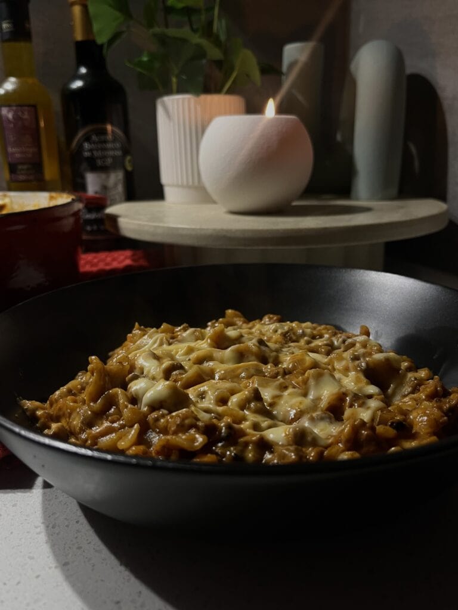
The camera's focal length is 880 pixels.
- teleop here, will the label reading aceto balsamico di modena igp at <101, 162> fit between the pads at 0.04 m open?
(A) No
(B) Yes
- (A) No
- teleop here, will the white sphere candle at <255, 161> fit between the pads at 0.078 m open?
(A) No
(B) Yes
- (A) No
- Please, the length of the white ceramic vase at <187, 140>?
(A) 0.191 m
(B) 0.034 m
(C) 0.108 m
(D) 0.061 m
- (C) 0.108 m
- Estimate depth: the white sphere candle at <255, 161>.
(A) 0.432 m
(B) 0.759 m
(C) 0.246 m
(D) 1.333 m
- (B) 0.759 m
